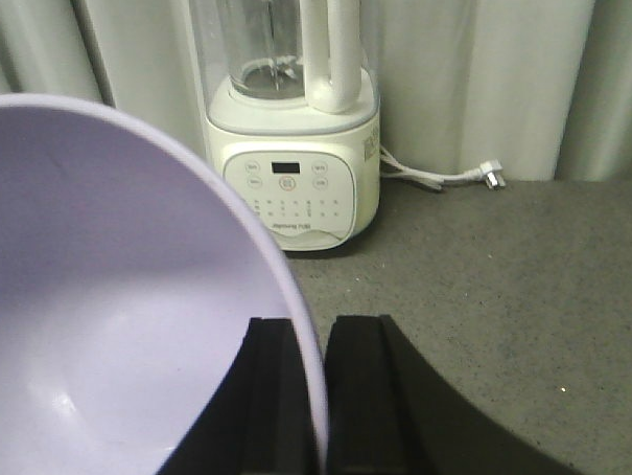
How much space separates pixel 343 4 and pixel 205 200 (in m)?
0.400

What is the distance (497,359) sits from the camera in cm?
50.8

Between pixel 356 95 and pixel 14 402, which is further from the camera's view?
pixel 356 95

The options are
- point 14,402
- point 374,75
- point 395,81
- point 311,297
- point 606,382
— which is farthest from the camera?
point 395,81

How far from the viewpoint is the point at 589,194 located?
0.712 m

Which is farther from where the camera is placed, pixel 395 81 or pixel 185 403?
pixel 395 81

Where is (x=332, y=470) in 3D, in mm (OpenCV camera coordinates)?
(2, 32, 72)

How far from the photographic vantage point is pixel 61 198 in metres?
0.150

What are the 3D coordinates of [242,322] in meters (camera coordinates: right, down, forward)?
(-0.022, 0.026, 0.157)

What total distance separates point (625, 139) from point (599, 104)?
0.072 meters

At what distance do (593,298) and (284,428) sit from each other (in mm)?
573

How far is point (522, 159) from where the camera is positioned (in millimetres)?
731

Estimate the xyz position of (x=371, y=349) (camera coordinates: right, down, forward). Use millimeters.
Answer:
(11, 22, 102)

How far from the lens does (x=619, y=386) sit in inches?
18.85

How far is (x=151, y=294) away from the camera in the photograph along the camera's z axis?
0.171 meters

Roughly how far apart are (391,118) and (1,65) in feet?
1.823

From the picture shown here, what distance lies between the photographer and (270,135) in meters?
0.540

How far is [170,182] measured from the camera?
0.449ft

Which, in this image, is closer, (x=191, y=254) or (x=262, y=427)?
(x=262, y=427)

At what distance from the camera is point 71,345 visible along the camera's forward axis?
0.576ft

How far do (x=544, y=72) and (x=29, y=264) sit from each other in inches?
25.87

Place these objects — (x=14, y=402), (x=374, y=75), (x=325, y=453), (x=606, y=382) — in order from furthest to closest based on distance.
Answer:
(x=374, y=75), (x=606, y=382), (x=14, y=402), (x=325, y=453)

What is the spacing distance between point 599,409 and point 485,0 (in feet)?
1.544
